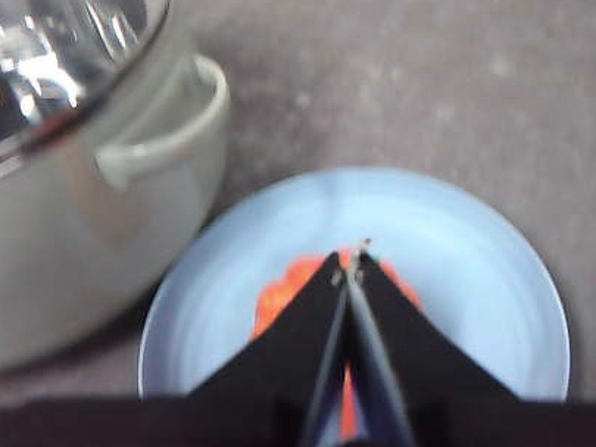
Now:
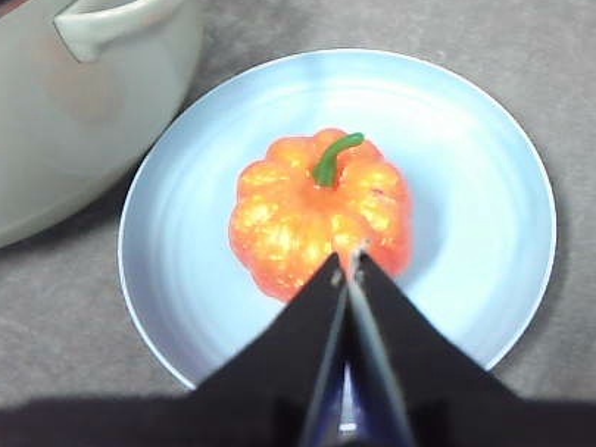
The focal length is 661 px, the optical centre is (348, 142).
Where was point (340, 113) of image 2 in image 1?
[356, 231]
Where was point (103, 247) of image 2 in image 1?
[124, 363]
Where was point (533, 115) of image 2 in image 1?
[543, 233]
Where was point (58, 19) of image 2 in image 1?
[96, 153]
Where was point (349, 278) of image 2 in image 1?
on the gripper
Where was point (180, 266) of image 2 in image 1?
hidden
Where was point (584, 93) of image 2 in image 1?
[592, 212]
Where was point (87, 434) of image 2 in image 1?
on the gripper
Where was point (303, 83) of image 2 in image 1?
[320, 201]
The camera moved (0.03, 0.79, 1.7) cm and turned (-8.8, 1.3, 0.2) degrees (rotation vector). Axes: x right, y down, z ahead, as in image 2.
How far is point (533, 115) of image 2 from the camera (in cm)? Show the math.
Same point in image 1: (543, 233)
Lens distortion: small
With the camera's turn undone = (543, 233) rotated by (8.8, -1.3, -0.2) degrees = (525, 130)
Parallax in y = 130 - 115 = 15 px
Pixels from centre = 130 - 142 = -12 px
Depth = (focal length × move down - pixels from centre × move ahead) / parallax = (661 × 0.79 - (-12) × 1.7) / 15 = (522.19 - (-20.4)) / 15 = 542.59 / 15 = 36.2 cm
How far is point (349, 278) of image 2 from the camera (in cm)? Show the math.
Same point in image 1: it moves with the camera, so can't triangulate
Estimated depth ≈ 11.5 cm
